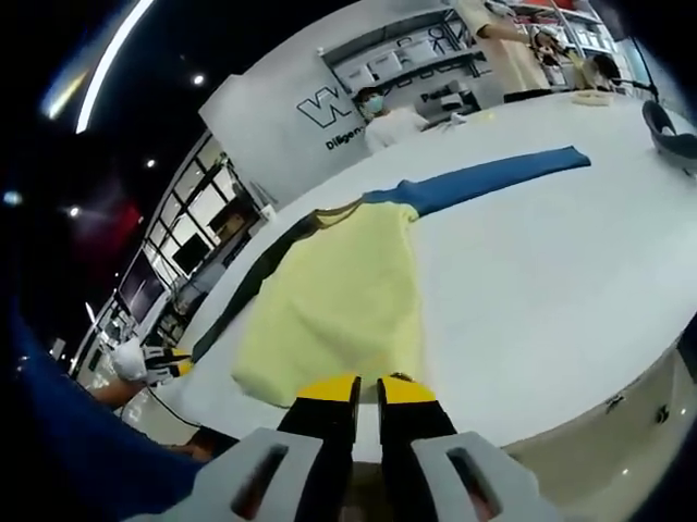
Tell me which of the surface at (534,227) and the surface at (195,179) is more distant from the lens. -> surface at (195,179)
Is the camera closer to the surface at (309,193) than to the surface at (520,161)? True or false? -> false
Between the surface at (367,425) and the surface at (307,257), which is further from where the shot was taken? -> surface at (307,257)
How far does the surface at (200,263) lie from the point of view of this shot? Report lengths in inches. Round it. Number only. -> 103
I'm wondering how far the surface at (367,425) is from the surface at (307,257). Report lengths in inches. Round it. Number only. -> 13
